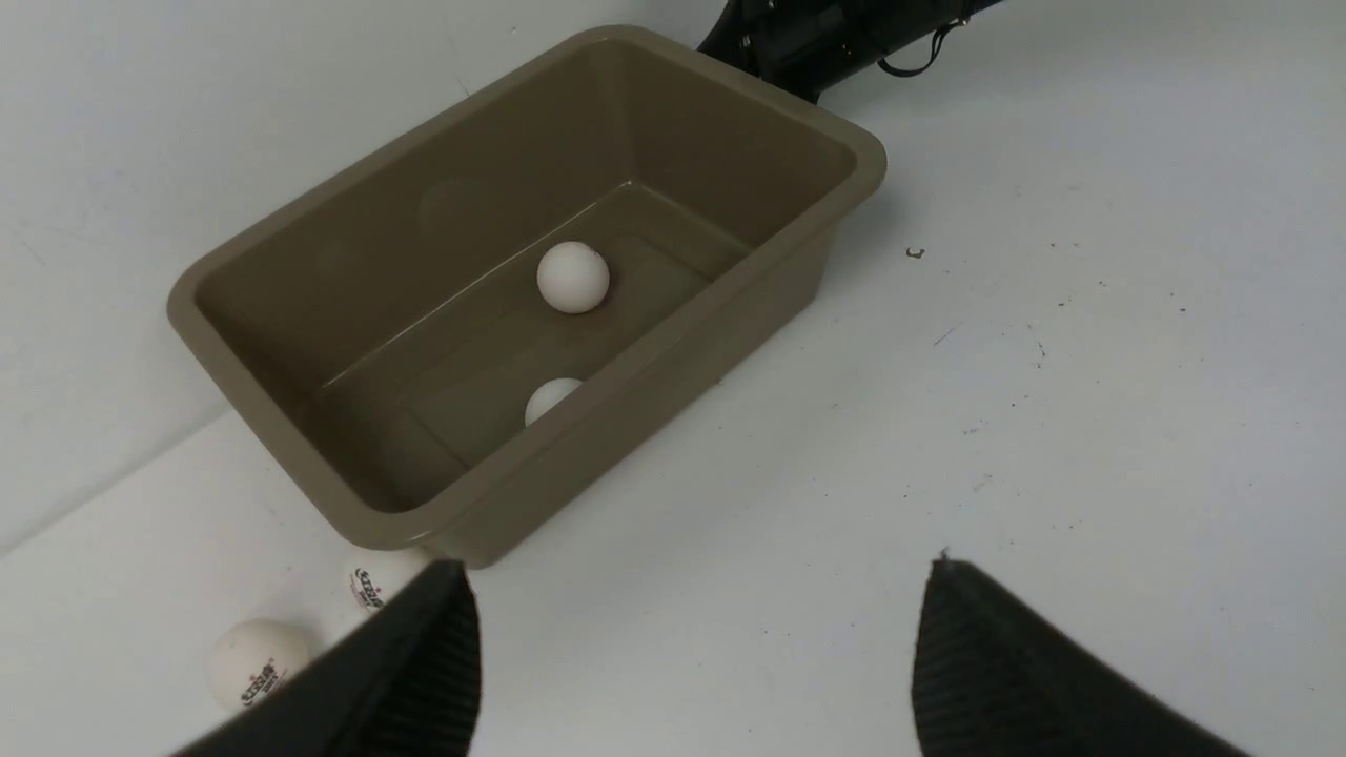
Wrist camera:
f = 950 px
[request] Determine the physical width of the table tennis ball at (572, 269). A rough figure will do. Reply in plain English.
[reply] Side to side, the width of the table tennis ball at (572, 269) is about 4 centimeters.
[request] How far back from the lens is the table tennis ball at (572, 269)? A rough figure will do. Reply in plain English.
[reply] The distance between the lens and the table tennis ball at (572, 269) is 53 centimeters.
